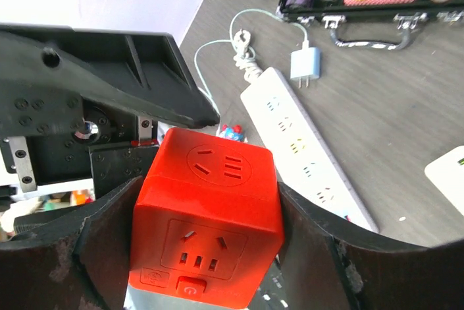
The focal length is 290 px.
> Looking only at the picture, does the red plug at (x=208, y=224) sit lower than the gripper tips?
Yes.
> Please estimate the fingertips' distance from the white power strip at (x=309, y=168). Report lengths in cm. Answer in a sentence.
It's 31 cm.
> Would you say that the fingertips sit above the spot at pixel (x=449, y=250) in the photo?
Yes.
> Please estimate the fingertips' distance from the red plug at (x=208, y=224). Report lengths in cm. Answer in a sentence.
It's 4 cm.
